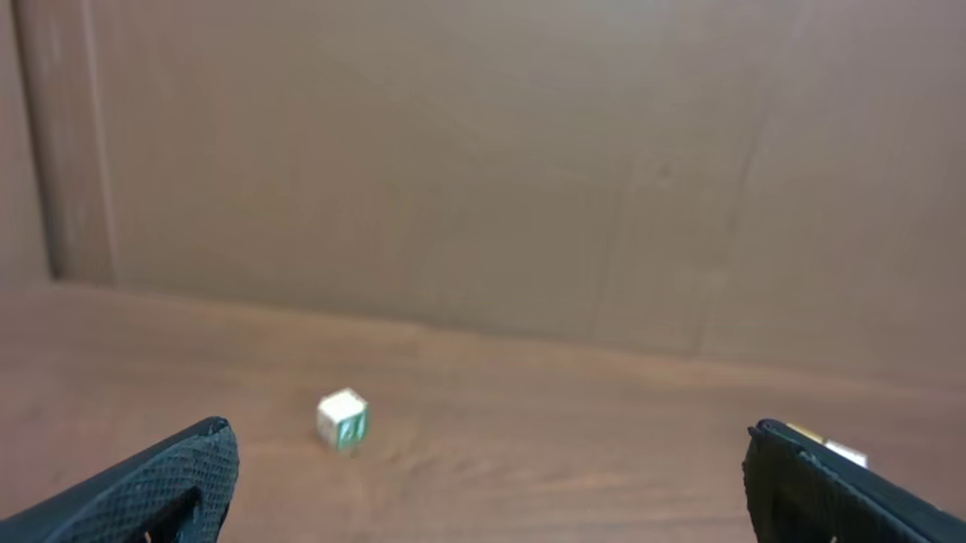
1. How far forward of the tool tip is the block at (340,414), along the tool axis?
~23.7 centimeters
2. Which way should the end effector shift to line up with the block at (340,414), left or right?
left
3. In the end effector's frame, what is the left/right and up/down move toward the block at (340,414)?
left by 11.7 centimeters / down by 20.7 centimeters
